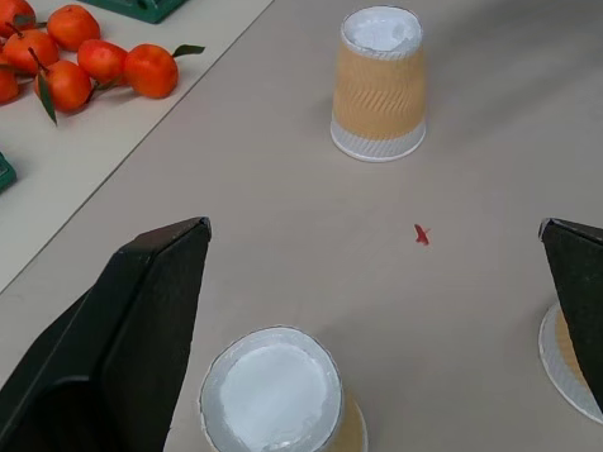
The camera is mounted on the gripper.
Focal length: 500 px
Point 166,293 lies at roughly 8.0 centimeters from the camera.
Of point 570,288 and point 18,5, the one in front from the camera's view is point 570,288.
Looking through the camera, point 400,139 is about 34.3 centimeters away.
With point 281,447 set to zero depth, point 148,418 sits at -10.3 centimeters.
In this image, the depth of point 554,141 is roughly 35.0 centimeters.
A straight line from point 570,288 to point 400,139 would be 26.4 centimeters long.
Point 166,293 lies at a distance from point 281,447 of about 11.8 centimeters.
